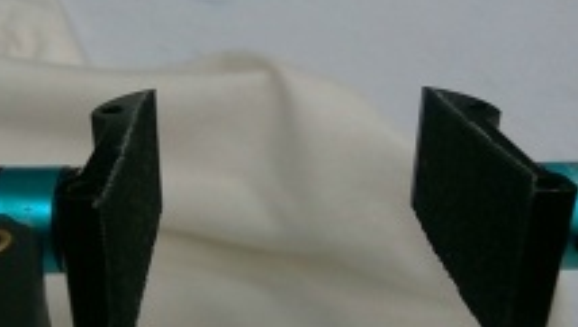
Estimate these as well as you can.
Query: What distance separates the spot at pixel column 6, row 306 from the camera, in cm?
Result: 5.8 centimetres.
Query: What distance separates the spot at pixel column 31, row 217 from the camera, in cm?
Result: 7.6 centimetres.
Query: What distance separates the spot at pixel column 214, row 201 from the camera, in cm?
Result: 17.1 centimetres.
